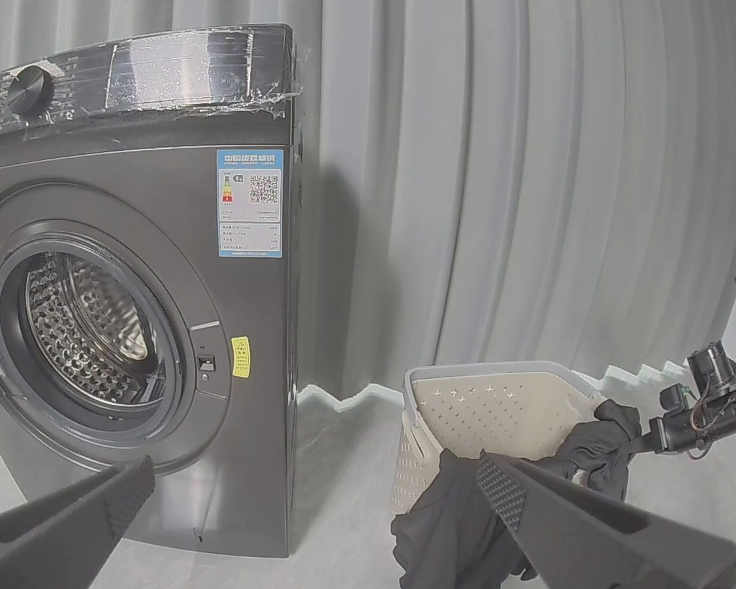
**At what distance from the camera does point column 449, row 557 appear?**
0.402 meters

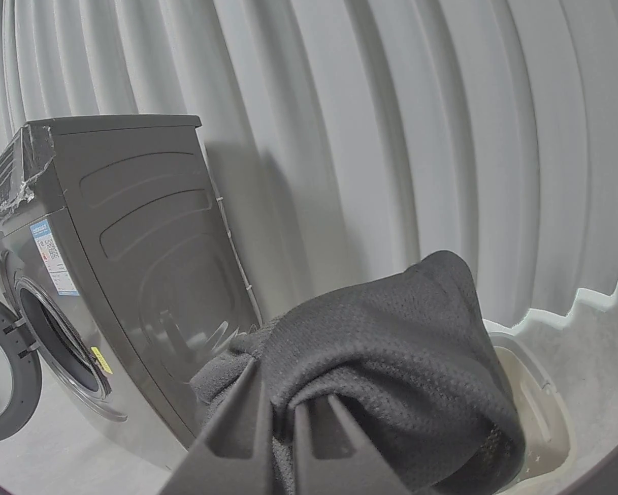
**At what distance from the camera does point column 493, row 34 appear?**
0.455 meters

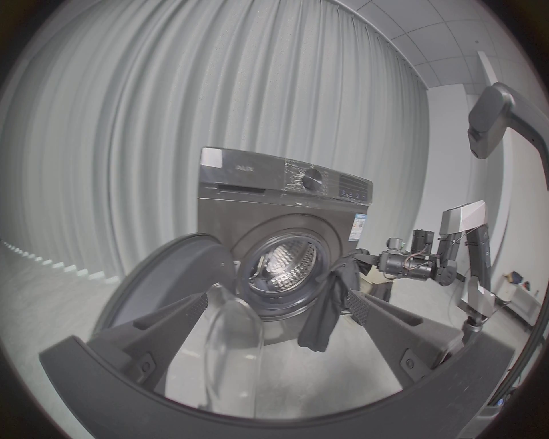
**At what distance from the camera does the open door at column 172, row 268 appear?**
0.125 meters

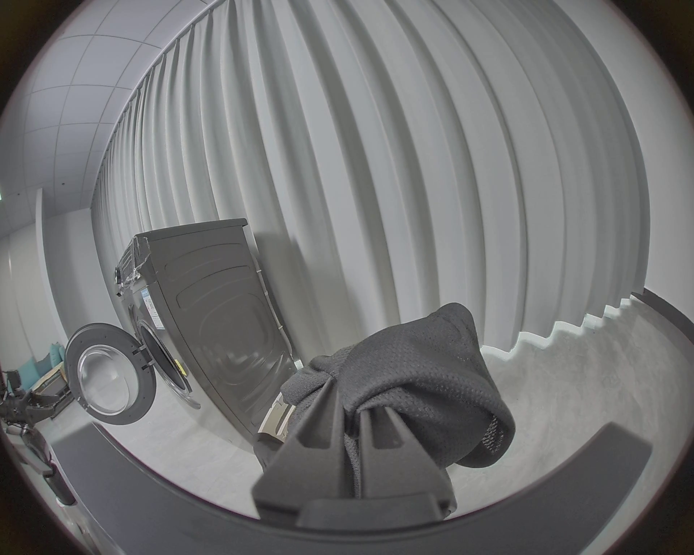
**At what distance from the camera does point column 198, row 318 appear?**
0.427 meters

